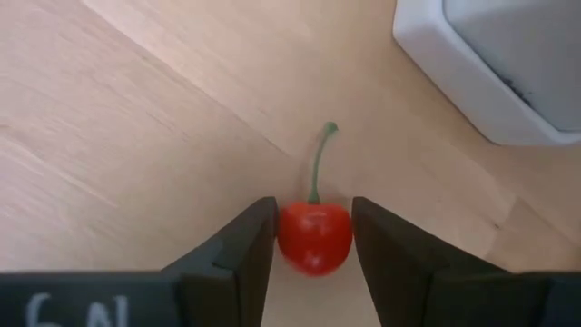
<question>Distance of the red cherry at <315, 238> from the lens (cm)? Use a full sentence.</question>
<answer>In camera coordinates, the red cherry at <315, 238> has a depth of 9.2 centimeters.</answer>
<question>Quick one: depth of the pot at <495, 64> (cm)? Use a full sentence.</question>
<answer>Seen from the camera, the pot at <495, 64> lies at a depth of 9.7 centimeters.</answer>
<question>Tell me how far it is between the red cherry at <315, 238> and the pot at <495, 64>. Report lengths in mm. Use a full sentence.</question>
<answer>Between the red cherry at <315, 238> and the pot at <495, 64>, the distance is 83 millimeters.</answer>
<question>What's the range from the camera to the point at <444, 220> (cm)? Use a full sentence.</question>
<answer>The z-distance from the camera to the point at <444, 220> is 12.1 centimeters.</answer>
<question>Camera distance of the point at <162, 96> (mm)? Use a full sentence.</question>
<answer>The estimated depth of the point at <162, 96> from the camera is 103 millimeters.</answer>
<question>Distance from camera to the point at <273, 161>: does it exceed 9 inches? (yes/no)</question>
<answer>no</answer>
